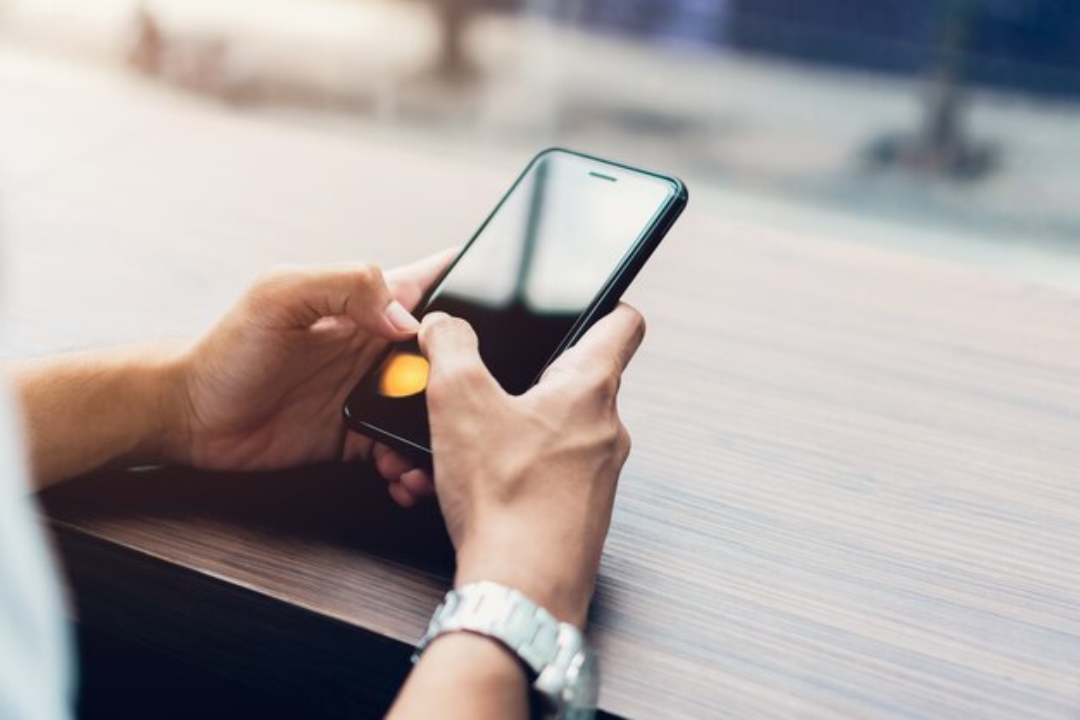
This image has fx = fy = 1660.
**width of the smartphone at pixel (528, 284)?**
Approx. 5.5 centimeters

**what length is the smartphone at pixel (528, 284)**
Approx. 14.7 centimeters

**Where along the depth axis is the smartphone at pixel (528, 284), counting from the camera?**
Approx. 62.7 centimeters

